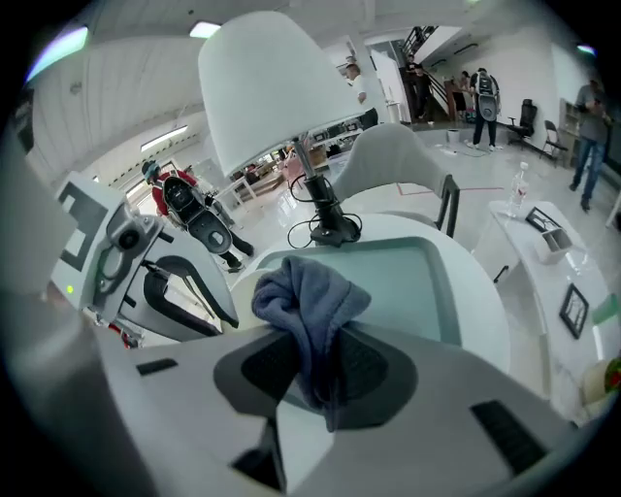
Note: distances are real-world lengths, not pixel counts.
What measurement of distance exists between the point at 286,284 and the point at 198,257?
0.286ft

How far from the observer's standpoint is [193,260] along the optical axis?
0.109 meters

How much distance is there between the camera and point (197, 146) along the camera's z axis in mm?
2995

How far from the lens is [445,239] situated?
180 millimetres

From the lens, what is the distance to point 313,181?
0.741 feet

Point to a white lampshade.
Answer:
(277,88)

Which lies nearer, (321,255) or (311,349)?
(311,349)

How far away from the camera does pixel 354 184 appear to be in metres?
0.652

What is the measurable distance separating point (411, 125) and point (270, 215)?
3974 millimetres

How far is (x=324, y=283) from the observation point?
3.93 inches

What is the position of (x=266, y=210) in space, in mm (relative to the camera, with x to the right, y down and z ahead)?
(-889, -683, 2620)

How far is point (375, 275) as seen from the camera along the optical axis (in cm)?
20.2

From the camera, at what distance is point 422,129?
241.1 cm

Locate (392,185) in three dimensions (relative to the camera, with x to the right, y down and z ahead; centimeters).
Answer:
(94.1, -73.3, 157.3)

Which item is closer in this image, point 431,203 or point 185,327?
point 185,327

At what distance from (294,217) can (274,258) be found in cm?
166.8

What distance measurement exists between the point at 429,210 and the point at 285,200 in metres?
2.155

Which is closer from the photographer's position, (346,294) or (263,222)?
(346,294)
